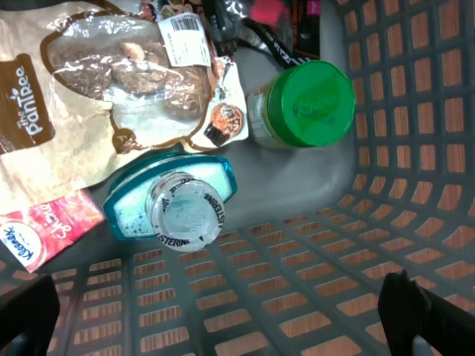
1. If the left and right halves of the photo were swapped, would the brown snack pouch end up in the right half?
Yes.
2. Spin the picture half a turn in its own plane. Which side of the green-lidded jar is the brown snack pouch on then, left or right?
Right.
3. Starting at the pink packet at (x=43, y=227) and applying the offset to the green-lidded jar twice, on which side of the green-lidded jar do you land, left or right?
Right.
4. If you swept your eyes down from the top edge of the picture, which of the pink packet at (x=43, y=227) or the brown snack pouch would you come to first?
The brown snack pouch.
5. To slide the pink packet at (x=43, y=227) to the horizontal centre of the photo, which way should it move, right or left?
Right.
